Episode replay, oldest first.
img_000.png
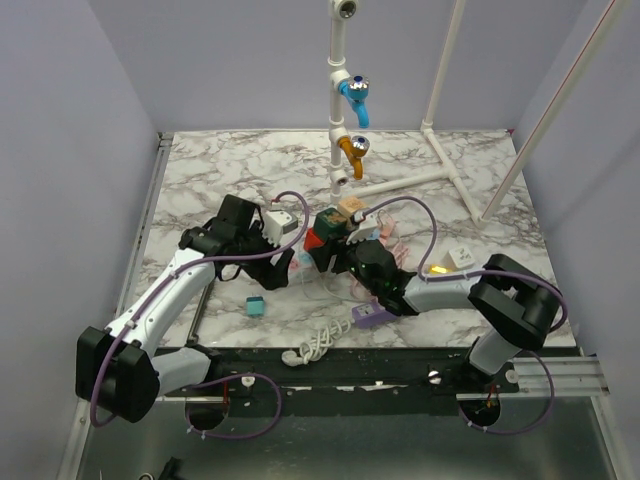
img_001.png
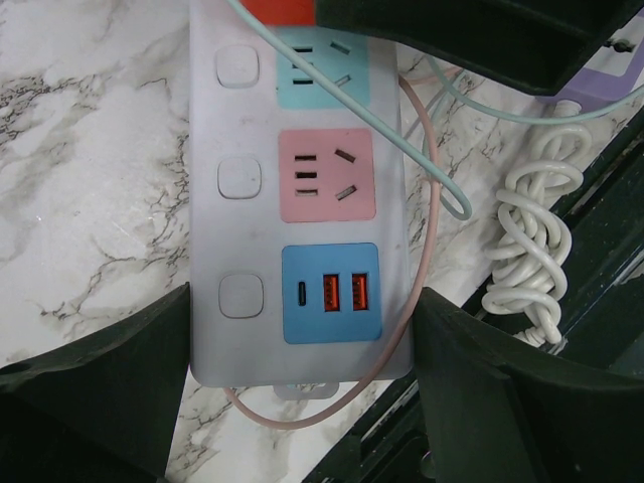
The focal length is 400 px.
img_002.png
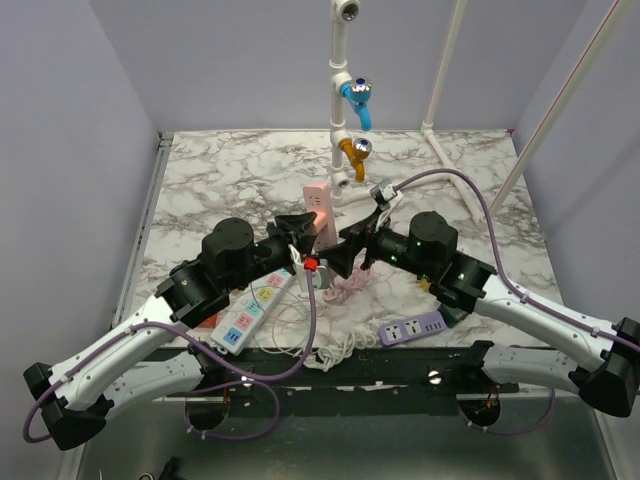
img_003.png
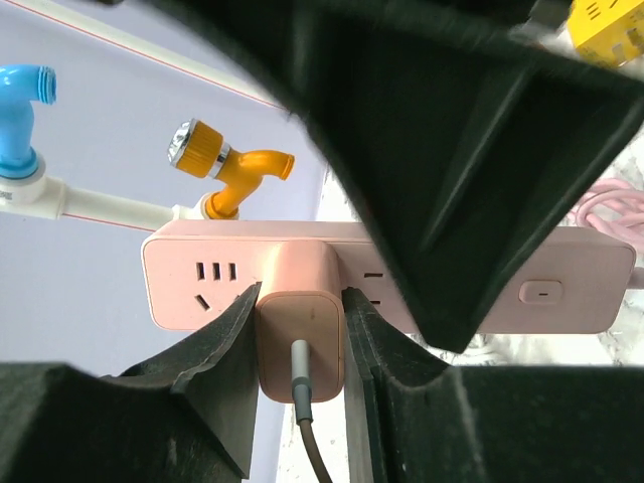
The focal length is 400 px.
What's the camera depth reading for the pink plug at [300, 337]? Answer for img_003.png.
I'd say 0.118 m.
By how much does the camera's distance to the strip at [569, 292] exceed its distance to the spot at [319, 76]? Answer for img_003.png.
0.086 m more distance.
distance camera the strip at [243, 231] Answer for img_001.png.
Its depth is about 0.138 m.
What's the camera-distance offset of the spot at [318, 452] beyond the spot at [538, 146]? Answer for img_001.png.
About 0.045 m.
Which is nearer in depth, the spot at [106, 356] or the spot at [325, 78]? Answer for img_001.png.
Closer: the spot at [106, 356]
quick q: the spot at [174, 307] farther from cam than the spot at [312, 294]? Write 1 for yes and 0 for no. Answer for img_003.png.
1
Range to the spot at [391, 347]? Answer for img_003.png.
The spot at [391, 347] sits about 0.087 m away.
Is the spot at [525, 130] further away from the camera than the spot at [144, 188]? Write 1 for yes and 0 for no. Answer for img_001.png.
1
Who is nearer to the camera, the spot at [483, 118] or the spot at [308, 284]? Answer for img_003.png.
The spot at [483, 118] is closer to the camera.
